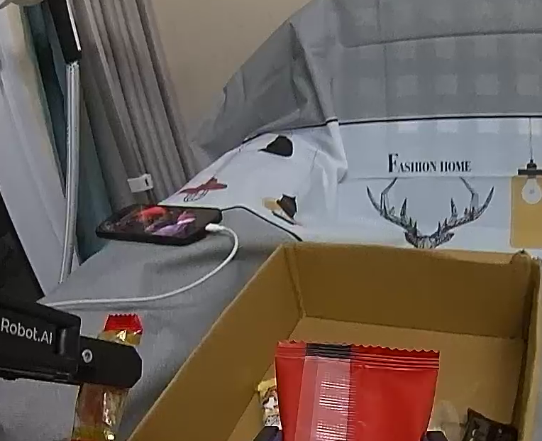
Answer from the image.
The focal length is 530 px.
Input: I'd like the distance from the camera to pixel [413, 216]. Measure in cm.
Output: It's 77.4 centimeters away.
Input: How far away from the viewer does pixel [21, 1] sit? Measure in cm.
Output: It's about 87.1 centimeters away.
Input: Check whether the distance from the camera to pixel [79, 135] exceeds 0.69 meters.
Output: yes
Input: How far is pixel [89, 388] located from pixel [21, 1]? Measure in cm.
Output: Close to 91.7 centimeters.
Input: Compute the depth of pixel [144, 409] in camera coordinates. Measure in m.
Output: Pixel [144, 409] sits about 0.441 meters away.
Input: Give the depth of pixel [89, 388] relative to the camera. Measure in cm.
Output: About 21.1 centimeters.
